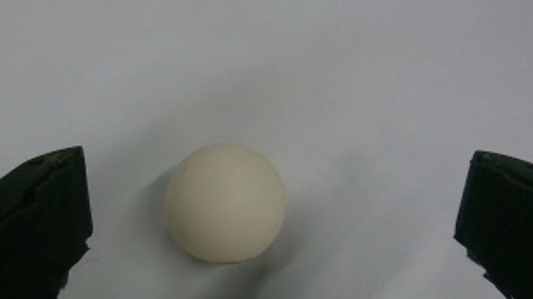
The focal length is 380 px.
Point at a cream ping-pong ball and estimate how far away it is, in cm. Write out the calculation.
Position in the image: (226, 199)
Edge pixels: (166, 204), (285, 204)
Size in pixels = 285 - 166 = 119 px
Actual size ~ 3.8 cm
Depth = focal length * actual size / size in pixels = 380 * 3.8 / 119 = 12.1 cm
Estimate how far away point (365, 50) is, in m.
0.20
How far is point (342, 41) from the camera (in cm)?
19.9
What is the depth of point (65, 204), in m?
0.08
